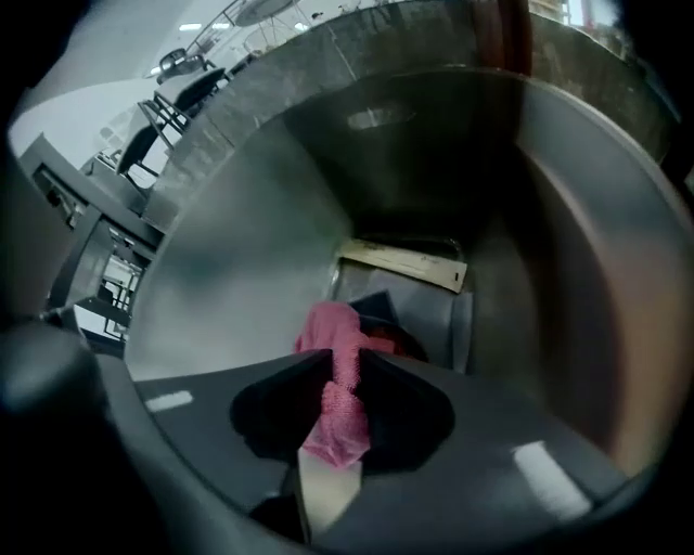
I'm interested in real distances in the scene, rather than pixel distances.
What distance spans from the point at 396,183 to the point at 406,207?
0.05m

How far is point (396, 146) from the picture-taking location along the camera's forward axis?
6.69 inches

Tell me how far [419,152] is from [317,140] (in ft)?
0.43

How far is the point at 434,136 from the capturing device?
0.474 ft

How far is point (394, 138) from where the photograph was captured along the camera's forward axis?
16.1 centimetres

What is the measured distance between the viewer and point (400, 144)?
0.545ft

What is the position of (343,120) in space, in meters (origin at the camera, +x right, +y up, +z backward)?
(-0.006, 0.175, -0.151)

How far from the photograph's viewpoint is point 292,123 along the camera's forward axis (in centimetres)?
16.3

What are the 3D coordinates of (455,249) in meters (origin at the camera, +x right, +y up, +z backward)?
(0.201, 0.039, -0.272)

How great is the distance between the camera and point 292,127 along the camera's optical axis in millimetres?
168

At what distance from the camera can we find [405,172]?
19.8cm

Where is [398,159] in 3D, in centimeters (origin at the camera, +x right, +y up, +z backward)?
(6.5, 14.4, -18.4)

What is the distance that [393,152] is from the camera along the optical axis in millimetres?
177

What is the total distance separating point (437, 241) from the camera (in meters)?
0.28

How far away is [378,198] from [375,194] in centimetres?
1.0
